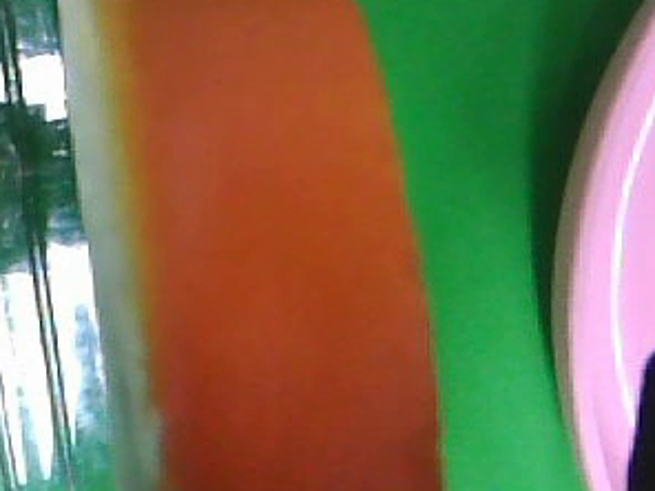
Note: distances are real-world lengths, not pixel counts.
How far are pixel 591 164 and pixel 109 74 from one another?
123mm

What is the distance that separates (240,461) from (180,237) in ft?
0.051

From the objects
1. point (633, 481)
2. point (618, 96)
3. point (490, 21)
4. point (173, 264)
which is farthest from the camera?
point (490, 21)

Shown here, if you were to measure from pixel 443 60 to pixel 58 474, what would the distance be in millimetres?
109

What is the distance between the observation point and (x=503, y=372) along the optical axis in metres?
0.225

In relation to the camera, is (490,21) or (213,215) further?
(490,21)

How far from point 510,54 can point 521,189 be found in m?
0.027

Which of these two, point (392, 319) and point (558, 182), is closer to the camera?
point (392, 319)

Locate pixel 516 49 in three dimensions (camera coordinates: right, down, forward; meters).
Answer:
(0.037, -0.038, 0.212)

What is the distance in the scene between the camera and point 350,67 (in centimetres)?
8.2

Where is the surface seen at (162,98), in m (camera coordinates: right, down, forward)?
(-0.012, -0.011, 0.079)

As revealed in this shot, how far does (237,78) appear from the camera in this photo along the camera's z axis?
0.262ft

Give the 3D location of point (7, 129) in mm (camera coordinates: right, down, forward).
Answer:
(-59, -21, 198)

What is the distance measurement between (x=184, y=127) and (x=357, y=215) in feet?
0.046

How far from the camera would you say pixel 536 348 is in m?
0.225

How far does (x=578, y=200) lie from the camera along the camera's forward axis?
193mm

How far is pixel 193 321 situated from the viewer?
0.075m

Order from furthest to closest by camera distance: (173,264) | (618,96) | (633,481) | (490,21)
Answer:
(490,21), (618,96), (633,481), (173,264)

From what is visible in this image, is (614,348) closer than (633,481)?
No

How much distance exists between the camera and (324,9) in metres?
0.084

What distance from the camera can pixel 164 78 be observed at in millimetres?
80

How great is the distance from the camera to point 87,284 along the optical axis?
206 mm

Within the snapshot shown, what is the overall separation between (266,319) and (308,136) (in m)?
0.014
